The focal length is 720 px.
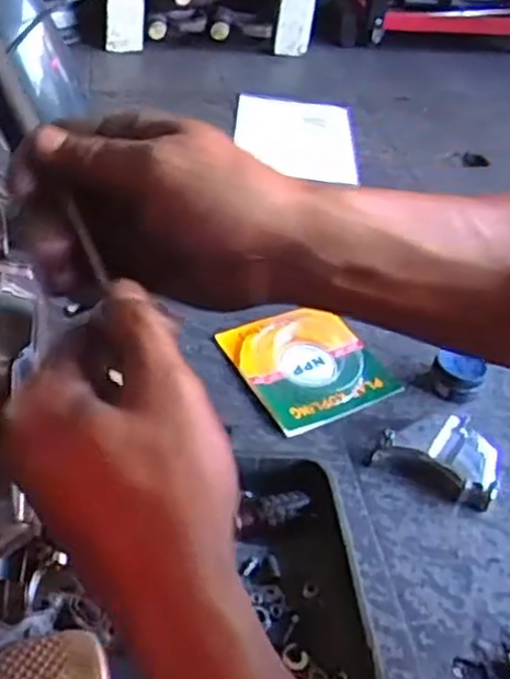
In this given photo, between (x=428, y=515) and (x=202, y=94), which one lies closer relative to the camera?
(x=428, y=515)

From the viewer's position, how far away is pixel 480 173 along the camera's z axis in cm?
133.9

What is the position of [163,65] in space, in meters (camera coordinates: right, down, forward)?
(-0.198, -0.602, 1.502)

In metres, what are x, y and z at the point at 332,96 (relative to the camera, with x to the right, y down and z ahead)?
(0.161, -0.503, 1.461)

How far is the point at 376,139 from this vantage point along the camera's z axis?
139.2 centimetres

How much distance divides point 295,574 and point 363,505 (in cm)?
11.7

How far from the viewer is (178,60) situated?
151.1 centimetres

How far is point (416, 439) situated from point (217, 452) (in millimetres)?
619

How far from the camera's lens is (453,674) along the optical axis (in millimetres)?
730

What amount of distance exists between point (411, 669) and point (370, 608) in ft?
0.191

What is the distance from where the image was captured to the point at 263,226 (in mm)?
302

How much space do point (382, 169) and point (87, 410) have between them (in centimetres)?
117.4

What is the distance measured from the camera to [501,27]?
170.8 centimetres

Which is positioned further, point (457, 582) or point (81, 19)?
point (81, 19)

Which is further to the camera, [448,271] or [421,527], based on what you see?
[421,527]

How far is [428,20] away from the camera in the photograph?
163.4cm

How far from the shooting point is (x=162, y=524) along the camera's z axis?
24.6 cm

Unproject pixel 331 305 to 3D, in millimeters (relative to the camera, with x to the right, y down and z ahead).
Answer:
(35, -18, 346)

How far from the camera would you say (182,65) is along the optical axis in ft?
4.914

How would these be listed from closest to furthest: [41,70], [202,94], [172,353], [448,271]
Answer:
[172,353], [448,271], [41,70], [202,94]

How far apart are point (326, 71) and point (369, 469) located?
0.995 m

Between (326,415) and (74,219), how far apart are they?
632 millimetres

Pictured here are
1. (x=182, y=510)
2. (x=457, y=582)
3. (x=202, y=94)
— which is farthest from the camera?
(x=202, y=94)
